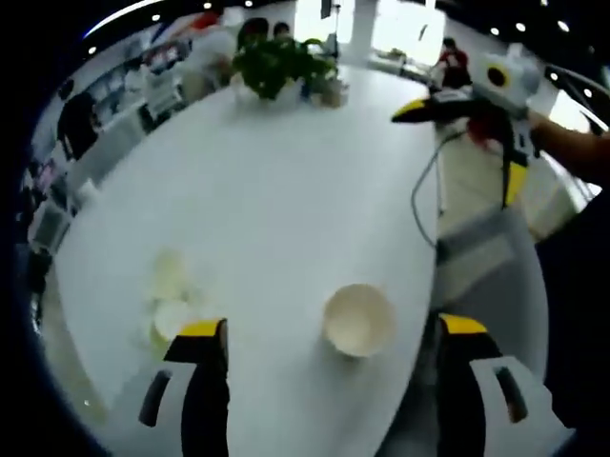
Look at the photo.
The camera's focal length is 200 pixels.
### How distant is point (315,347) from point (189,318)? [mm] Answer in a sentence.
The distance of point (189,318) from point (315,347) is about 213 millimetres.

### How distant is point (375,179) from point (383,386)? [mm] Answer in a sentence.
The distance of point (383,386) from point (375,179) is about 424 millimetres.

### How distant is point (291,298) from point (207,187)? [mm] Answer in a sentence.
The distance of point (207,187) from point (291,298) is about 338 millimetres.

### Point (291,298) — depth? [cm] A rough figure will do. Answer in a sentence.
The distance between the lens and point (291,298) is 30 centimetres.

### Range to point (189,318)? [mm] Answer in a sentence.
The z-distance from the camera to point (189,318) is 262 millimetres.

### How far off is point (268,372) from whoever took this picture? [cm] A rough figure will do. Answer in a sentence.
Point (268,372) lies at roughly 23 centimetres from the camera.

